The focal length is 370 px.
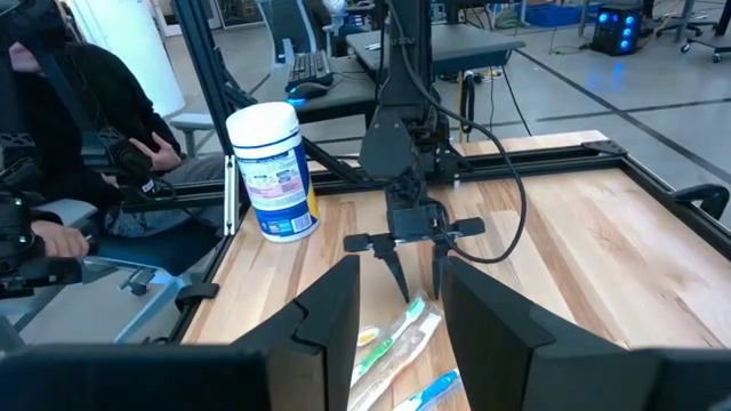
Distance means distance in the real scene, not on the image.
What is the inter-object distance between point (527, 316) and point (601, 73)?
502.8 centimetres

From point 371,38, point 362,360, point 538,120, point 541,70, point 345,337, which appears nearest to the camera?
point 345,337

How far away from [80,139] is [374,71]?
91.9cm

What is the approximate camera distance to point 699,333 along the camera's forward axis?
0.407 metres

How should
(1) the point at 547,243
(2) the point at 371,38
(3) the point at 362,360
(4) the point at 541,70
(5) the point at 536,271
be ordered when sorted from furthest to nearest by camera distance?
1. (4) the point at 541,70
2. (2) the point at 371,38
3. (1) the point at 547,243
4. (5) the point at 536,271
5. (3) the point at 362,360

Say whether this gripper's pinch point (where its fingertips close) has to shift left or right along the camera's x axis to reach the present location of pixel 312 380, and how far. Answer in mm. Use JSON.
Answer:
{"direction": "left", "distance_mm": 18}

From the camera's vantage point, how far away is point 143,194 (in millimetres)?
770

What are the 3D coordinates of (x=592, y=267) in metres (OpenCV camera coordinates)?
(0.311, 0.083, 0.506)

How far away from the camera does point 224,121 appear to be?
677 millimetres

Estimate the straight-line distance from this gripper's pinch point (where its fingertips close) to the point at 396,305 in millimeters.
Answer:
402

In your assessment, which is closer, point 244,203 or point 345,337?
point 345,337

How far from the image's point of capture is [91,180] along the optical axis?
112.3cm

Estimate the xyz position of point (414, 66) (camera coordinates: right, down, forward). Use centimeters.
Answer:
(6.3, -18.5, 48.7)

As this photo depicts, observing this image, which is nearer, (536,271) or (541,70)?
(536,271)

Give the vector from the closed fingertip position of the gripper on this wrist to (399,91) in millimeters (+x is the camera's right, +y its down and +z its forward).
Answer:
(34, -171, 381)

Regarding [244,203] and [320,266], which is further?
[244,203]

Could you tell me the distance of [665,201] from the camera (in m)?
0.595

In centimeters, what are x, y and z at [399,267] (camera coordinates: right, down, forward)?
(4.4, 8.0, 48.9)

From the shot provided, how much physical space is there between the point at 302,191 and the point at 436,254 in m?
0.245

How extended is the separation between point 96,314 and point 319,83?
61.40 inches

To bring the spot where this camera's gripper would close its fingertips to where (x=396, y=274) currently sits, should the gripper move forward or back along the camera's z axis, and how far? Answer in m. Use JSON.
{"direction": "forward", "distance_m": 0.381}

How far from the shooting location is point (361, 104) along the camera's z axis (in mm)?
1089

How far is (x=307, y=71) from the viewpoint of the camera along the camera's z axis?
1.296 m

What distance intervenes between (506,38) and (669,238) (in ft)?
2.728

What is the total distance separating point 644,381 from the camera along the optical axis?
37 mm

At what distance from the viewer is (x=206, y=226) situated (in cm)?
135.9

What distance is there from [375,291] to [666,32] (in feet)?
20.832
